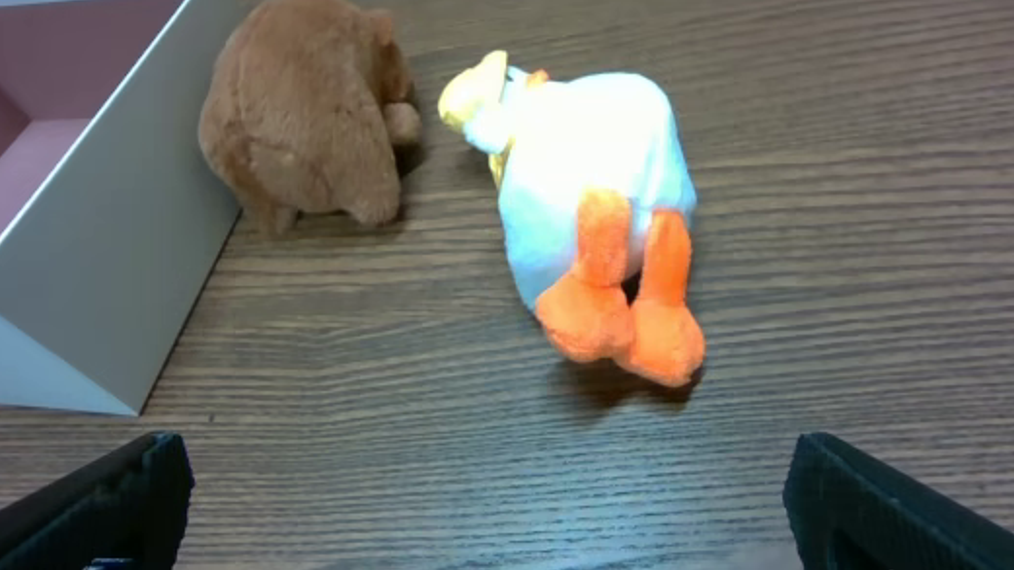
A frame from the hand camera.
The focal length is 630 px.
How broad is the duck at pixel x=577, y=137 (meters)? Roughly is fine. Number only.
0.07

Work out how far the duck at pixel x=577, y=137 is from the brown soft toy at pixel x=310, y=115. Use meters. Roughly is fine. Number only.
0.11

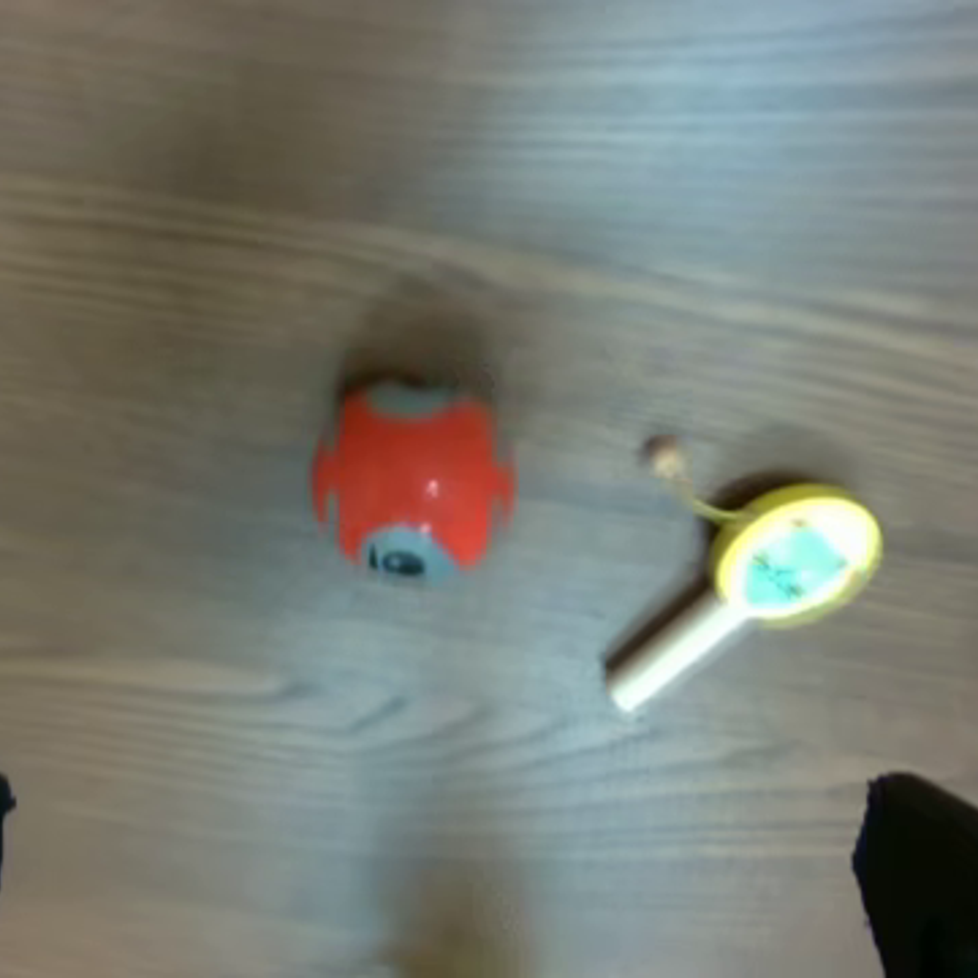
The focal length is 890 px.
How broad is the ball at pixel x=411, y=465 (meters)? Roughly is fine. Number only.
0.05

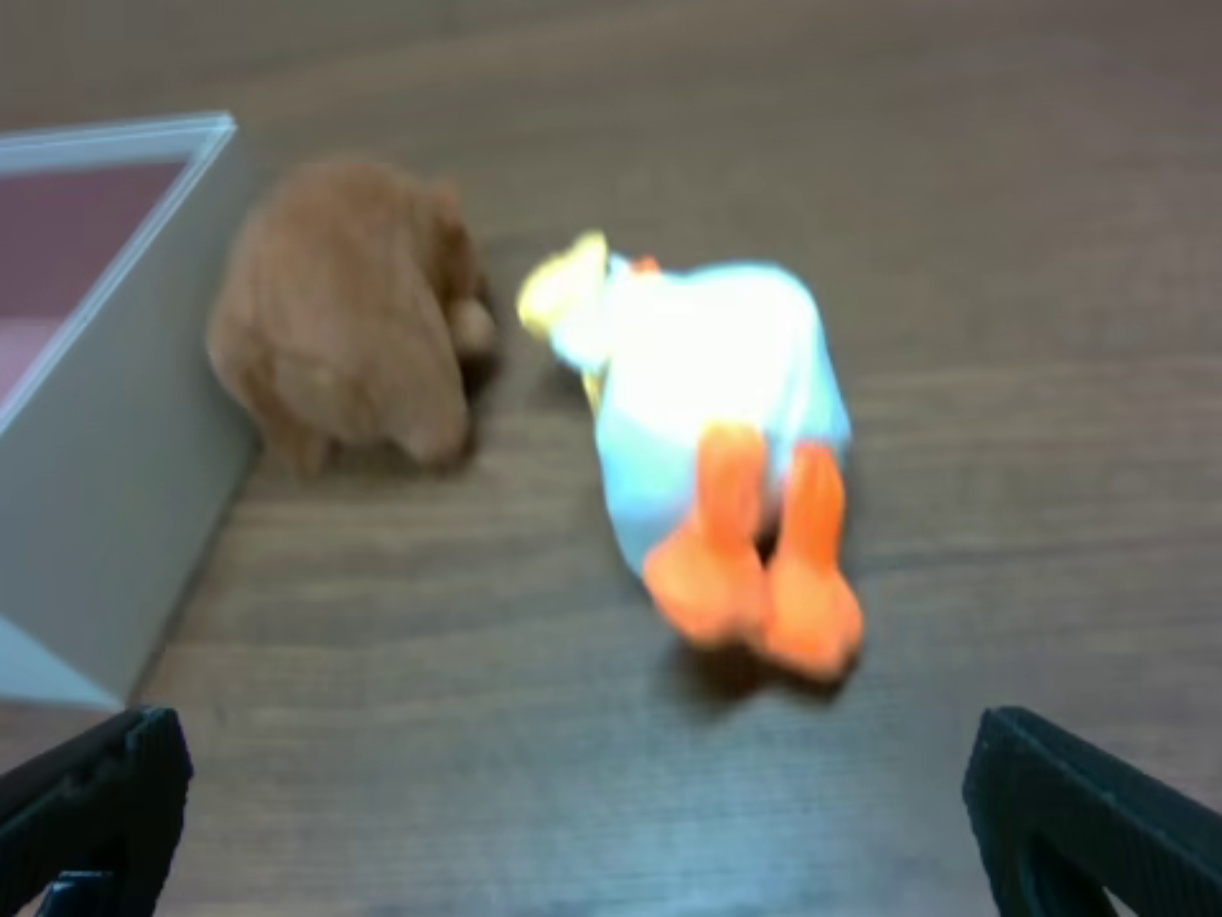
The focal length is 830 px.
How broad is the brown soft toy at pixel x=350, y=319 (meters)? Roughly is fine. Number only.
0.10

